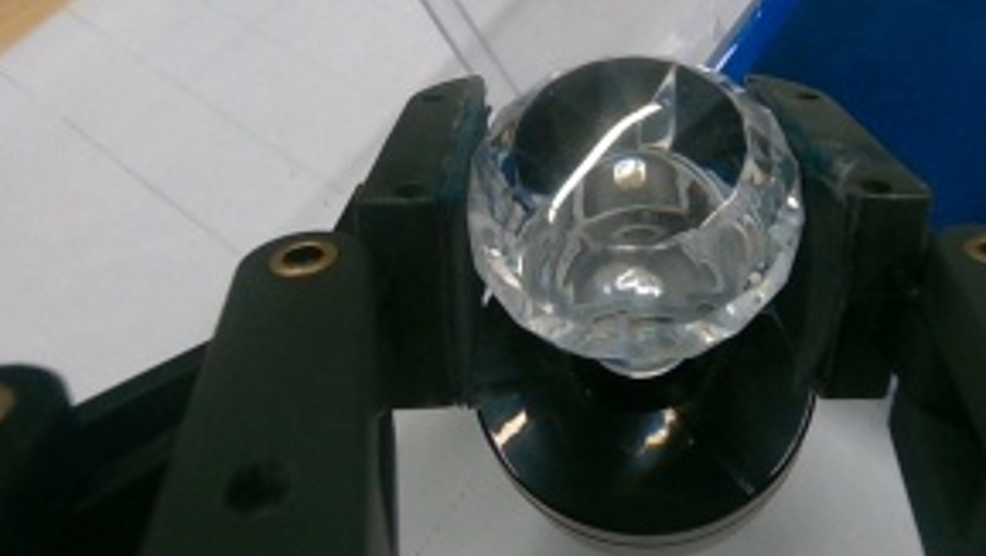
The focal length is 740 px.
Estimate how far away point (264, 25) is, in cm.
25.0
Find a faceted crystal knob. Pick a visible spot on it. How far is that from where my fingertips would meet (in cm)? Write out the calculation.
Where the fingertips would meet: at (610, 156), depth ≈ 10.8 cm
Faceted crystal knob: at (632, 209), depth ≈ 9.0 cm
Ahead = object depth − fingertip depth = 9.0 − 10.8 = -1.8 cm
Right of the fingertips ≈ 0.2 cm
Down from the fingertips ≈ 0.7 cm
Distance = √(ahead² + right² + down²) = √((-1.8)² + 0.2² + 0.7²) = 1.9 cm
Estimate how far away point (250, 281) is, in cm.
7.3
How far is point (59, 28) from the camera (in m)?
0.26
